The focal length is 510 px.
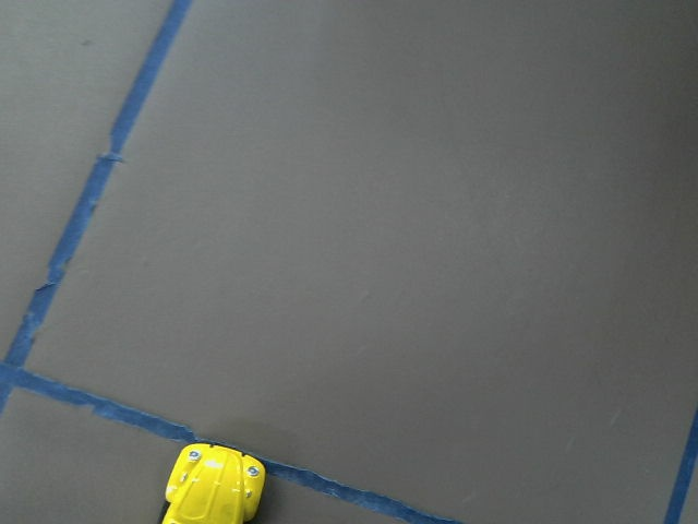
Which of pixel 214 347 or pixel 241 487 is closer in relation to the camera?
pixel 241 487

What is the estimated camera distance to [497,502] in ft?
0.97

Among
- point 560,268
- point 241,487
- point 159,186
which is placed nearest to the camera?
point 241,487

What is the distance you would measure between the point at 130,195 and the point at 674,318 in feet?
1.08

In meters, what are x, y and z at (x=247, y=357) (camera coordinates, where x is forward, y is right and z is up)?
(0.280, -0.056, -0.051)

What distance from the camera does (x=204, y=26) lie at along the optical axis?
0.926 feet

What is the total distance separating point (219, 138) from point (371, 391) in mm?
165

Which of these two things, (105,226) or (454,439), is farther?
(454,439)

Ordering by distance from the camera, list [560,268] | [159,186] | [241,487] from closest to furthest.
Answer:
[241,487] < [159,186] < [560,268]

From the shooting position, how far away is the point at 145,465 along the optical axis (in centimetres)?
27.1

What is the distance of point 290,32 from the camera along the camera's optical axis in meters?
0.29

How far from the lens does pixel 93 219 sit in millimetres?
271

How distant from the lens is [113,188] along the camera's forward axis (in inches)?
10.75

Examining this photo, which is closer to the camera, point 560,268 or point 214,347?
point 214,347

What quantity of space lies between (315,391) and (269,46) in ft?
0.64

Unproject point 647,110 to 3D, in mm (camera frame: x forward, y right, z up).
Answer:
(316, 186, 96)

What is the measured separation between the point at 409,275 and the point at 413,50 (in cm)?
13.2

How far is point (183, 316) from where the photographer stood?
27.6cm

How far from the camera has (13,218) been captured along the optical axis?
0.872 ft

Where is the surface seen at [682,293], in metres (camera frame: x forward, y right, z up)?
(0.315, 0.207, -0.018)

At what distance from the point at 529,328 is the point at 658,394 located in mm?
94

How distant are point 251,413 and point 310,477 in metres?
0.05

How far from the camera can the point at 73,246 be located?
0.884ft
